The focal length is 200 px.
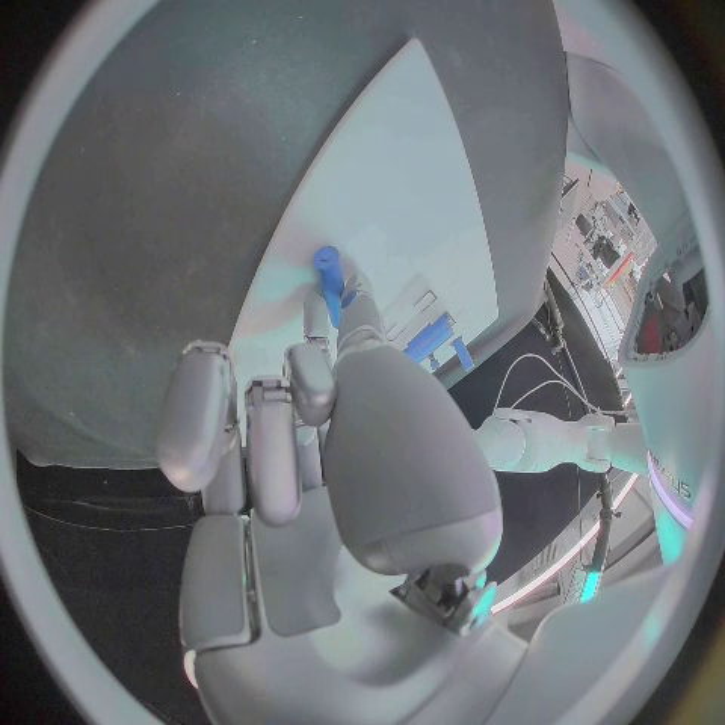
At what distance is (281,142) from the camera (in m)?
0.062

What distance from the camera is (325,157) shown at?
7.0 cm

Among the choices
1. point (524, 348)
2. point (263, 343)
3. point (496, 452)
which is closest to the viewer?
point (263, 343)

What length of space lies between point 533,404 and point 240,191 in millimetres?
858

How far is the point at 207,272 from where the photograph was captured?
8.9cm

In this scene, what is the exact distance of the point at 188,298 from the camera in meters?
0.092

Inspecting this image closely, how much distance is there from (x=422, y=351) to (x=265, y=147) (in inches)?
7.49

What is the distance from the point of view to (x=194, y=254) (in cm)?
7.8

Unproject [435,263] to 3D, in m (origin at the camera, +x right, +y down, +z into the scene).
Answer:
(0.066, -0.065, 0.153)

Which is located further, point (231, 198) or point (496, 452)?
point (496, 452)

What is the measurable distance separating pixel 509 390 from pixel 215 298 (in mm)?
847

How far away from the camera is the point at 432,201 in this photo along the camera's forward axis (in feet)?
0.350

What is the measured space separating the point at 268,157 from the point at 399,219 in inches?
3.06

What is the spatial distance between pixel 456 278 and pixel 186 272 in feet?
0.711

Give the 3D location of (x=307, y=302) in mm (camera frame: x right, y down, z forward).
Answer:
(-30, -30, 122)

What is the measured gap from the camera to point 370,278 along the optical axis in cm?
13.7

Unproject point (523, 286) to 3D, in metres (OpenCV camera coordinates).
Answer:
(0.306, -0.112, 0.287)

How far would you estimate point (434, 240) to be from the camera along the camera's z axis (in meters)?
0.133

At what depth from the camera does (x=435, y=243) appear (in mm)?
136

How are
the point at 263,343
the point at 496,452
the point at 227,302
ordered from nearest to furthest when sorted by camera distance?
the point at 227,302 → the point at 263,343 → the point at 496,452

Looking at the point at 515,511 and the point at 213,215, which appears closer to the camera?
the point at 213,215

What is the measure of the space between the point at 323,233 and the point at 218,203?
0.054 m

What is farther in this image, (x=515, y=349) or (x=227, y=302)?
(x=515, y=349)
